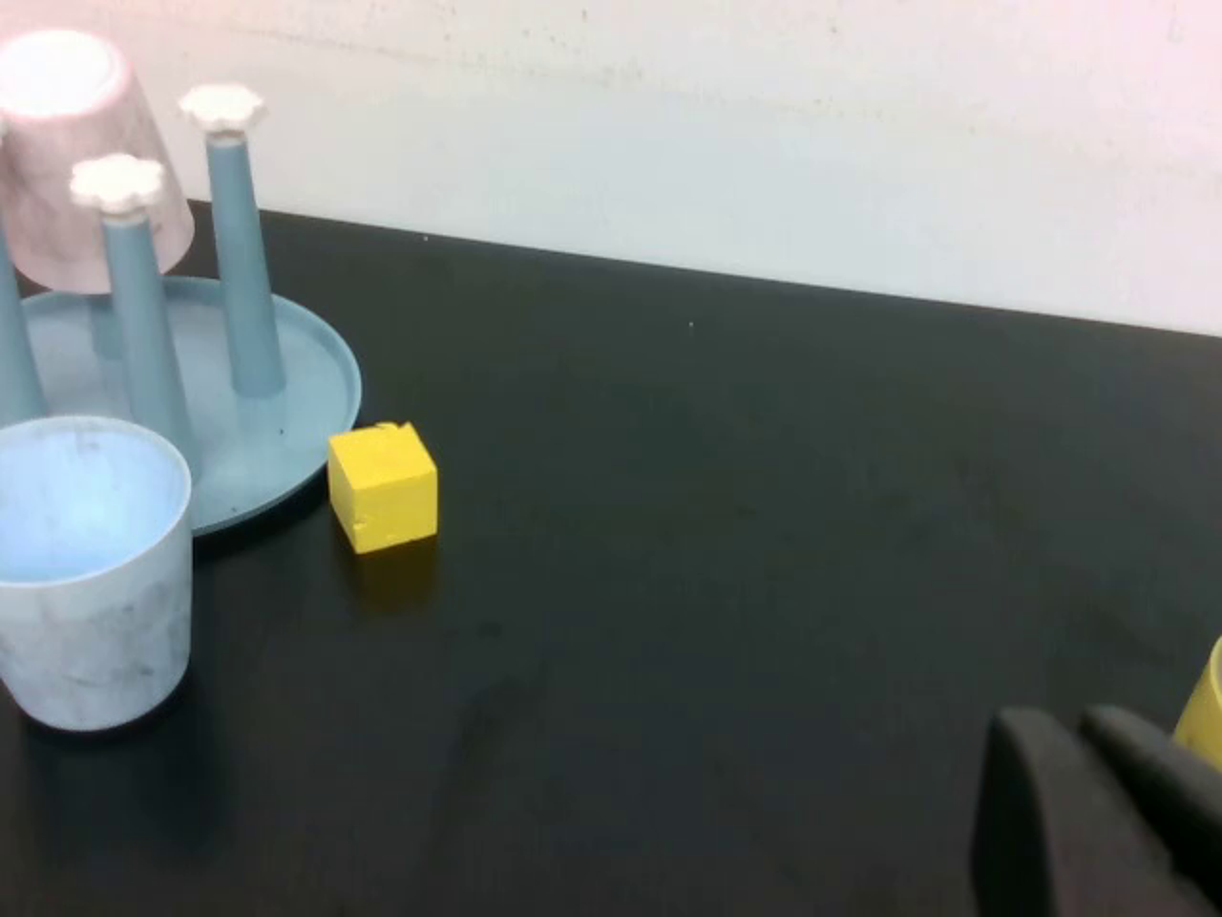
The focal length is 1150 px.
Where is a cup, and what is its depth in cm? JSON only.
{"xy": [96, 491], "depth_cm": 37.8}
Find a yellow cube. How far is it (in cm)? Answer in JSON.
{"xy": [379, 467], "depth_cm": 44.3}
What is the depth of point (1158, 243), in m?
0.64
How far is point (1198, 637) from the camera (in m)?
0.47
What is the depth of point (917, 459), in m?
0.53
